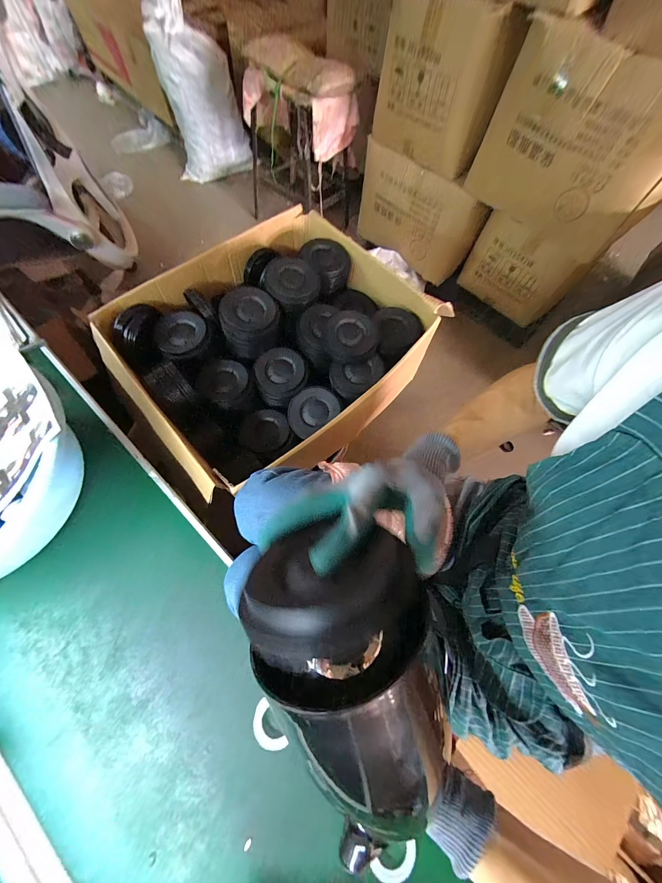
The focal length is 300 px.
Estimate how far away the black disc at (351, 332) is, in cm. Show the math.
Edges: (324, 336), (378, 336)
Actual size: about 11.9 cm
Size in the image = 378 - 324 = 54 px
Depth = focal length * actual size / size in the image = 300 * 11.9 / 54 = 66.1 cm
